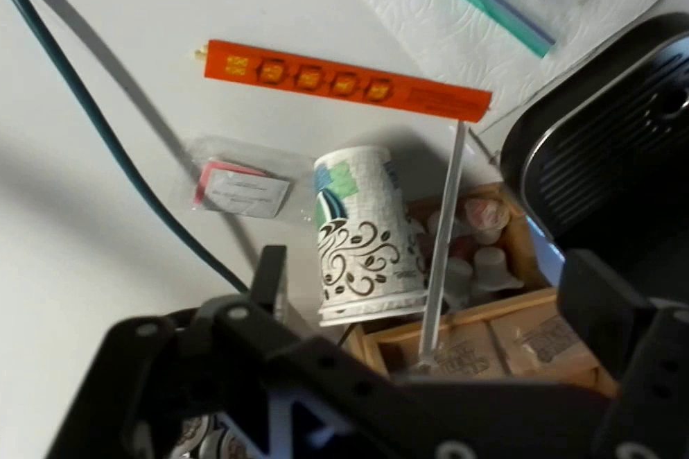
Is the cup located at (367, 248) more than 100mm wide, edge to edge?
No.

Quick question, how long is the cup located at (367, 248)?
I'd put the cup located at (367, 248) at 121mm.

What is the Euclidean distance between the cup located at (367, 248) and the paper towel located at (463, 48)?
Around 167mm, point to point.

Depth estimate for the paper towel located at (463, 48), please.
Depth: 379mm.

